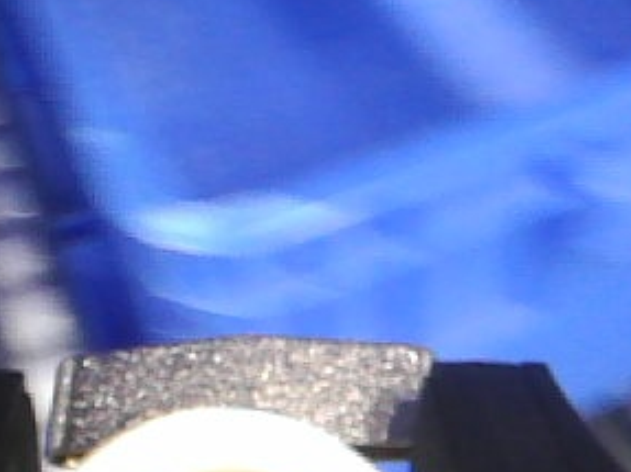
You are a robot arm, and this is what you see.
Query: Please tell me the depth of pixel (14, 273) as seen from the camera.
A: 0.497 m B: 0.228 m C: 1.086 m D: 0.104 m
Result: A
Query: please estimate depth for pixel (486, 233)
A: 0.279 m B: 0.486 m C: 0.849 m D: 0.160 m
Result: A
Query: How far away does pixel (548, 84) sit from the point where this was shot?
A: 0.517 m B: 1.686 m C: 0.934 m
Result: A
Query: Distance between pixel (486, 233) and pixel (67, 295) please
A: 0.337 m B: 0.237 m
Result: B
